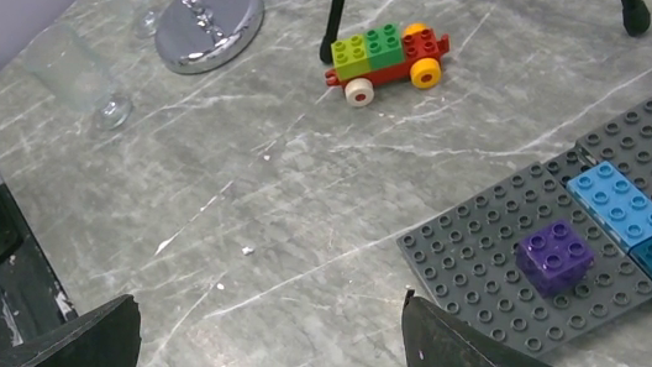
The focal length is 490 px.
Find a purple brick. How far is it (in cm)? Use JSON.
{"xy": [553, 256], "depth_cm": 30.8}
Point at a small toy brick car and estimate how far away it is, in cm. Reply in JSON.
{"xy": [374, 58], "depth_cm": 44.9}
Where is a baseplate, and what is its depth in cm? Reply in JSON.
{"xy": [459, 253], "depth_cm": 37.2}
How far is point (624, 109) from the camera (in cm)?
39.2
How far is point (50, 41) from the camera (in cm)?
54.3
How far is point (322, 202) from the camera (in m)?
0.455
